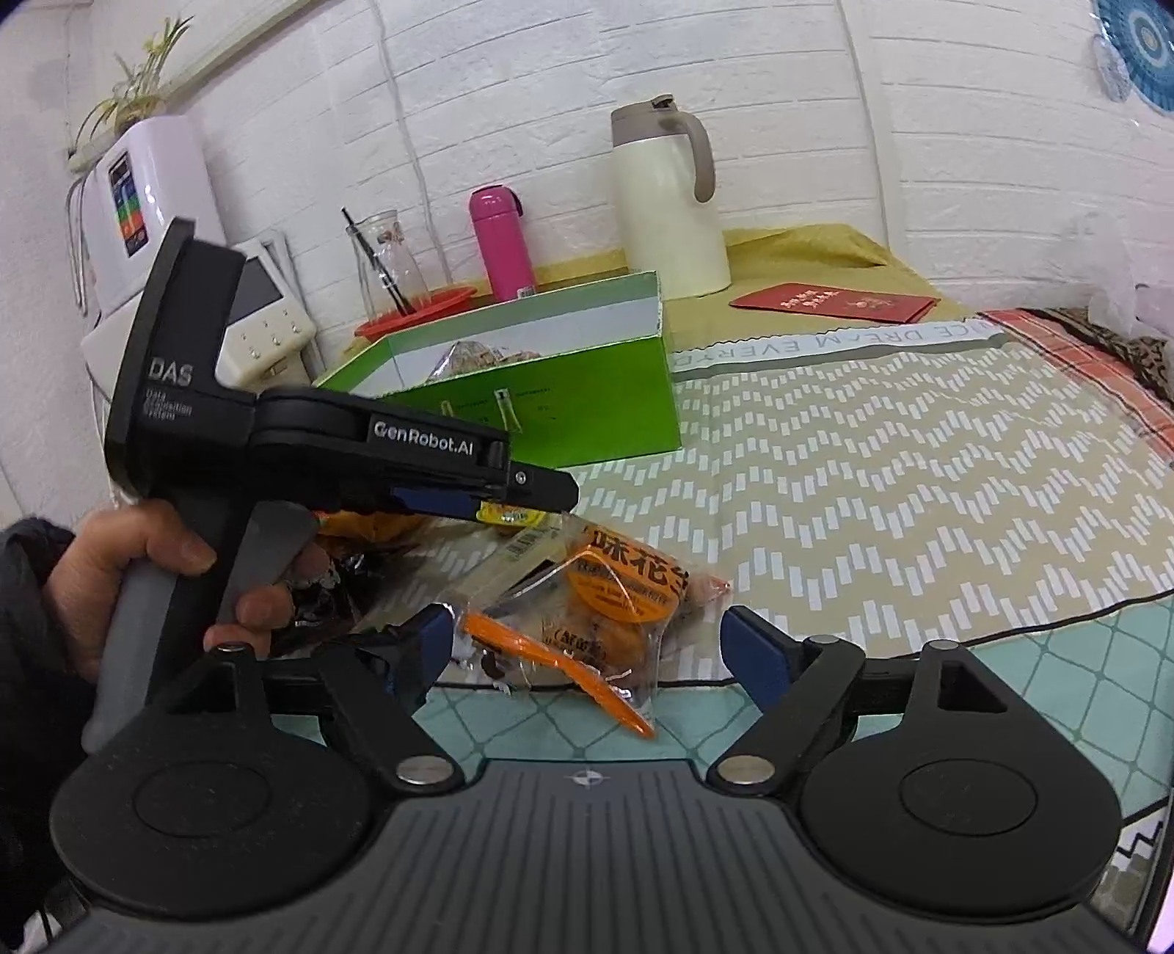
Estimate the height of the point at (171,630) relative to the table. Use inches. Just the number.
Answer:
3.0
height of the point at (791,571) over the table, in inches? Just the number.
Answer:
0.0
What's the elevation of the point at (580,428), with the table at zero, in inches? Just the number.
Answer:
1.0
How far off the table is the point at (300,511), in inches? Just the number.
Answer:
3.1
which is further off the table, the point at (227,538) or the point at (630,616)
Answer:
point at (227,538)
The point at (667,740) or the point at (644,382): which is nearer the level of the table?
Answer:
point at (667,740)
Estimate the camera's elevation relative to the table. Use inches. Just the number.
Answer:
6.0
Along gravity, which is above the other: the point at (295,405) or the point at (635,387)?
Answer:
point at (295,405)
